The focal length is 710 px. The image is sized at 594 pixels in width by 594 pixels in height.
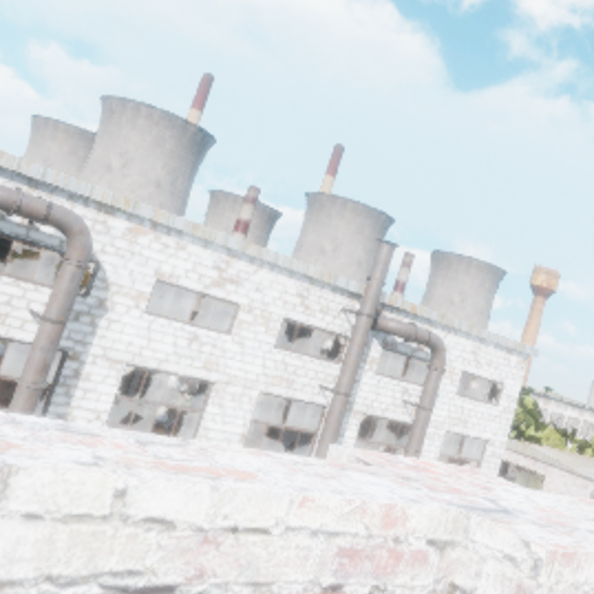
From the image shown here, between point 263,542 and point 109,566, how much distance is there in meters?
0.24

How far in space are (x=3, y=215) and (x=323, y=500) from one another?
19777 millimetres

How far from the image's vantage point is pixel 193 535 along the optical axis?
3.63 ft

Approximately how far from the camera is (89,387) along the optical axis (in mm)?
21141

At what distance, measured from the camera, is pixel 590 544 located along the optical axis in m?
1.41

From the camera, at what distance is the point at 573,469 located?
47367 mm

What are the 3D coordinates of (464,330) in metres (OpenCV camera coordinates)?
(6.96, 1.38, 28.17)

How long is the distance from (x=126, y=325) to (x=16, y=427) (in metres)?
20.7

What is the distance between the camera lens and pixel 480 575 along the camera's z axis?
1.36 m

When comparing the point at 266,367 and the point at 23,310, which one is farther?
the point at 266,367

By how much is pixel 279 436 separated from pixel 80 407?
24.8 metres

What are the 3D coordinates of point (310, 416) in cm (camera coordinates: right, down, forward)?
(111, 706, 4275)

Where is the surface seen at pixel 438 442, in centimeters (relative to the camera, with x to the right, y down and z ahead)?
(591, 597, 2856)

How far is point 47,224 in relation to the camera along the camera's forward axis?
18934 millimetres

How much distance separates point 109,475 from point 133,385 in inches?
1609

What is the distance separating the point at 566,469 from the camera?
157 ft

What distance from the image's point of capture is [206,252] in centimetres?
2236

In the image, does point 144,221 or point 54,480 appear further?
point 144,221

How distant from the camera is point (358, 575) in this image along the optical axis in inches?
50.6

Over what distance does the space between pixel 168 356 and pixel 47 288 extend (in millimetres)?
3951

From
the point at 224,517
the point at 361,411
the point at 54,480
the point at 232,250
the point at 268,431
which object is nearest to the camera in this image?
the point at 54,480

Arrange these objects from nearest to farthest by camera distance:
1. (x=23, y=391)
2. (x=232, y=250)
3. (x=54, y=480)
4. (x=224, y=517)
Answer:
(x=54, y=480) → (x=224, y=517) → (x=23, y=391) → (x=232, y=250)

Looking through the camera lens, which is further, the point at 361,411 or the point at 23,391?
the point at 361,411
